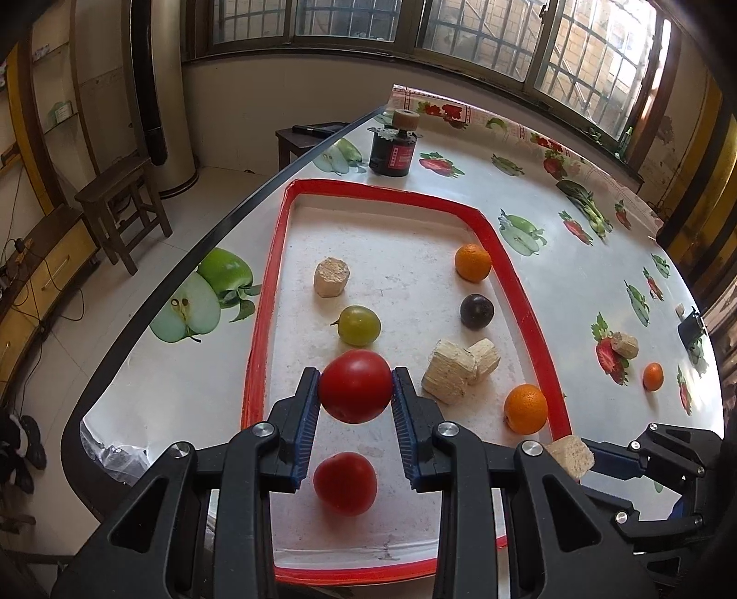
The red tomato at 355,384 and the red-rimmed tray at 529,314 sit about 17.7 cm from each other.
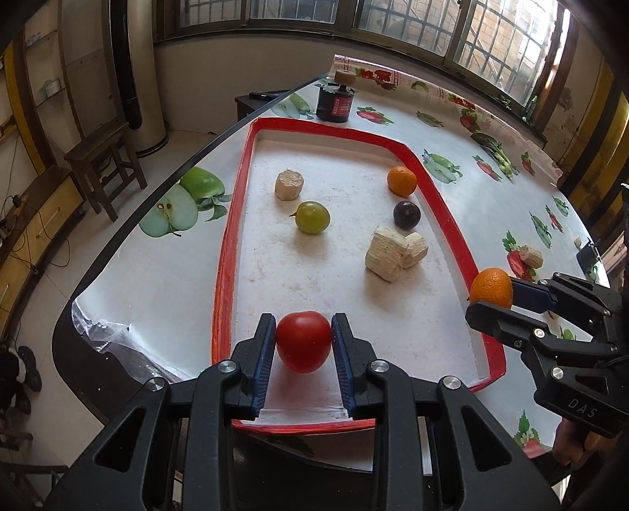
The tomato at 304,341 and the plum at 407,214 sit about 16.0 cm from each other.
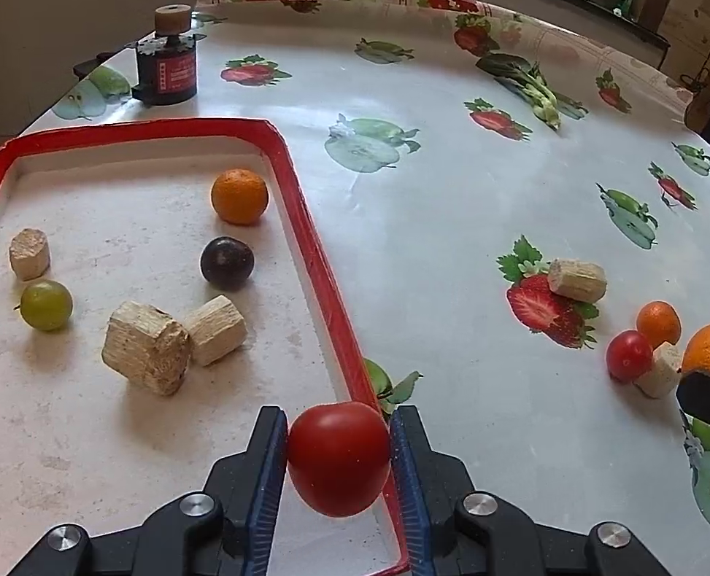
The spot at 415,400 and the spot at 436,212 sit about 15.3 cm from each other.
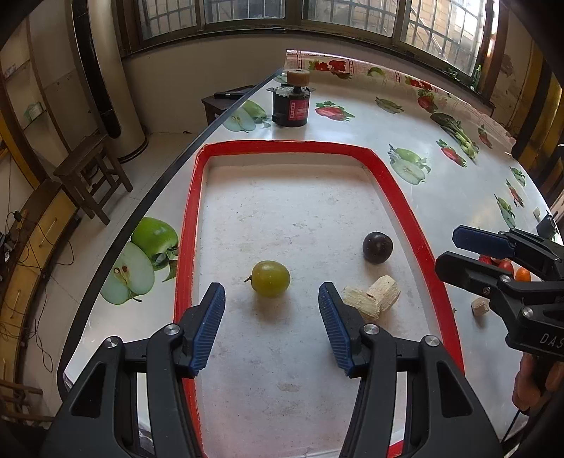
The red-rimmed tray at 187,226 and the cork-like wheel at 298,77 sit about 25.4 cm from each other.
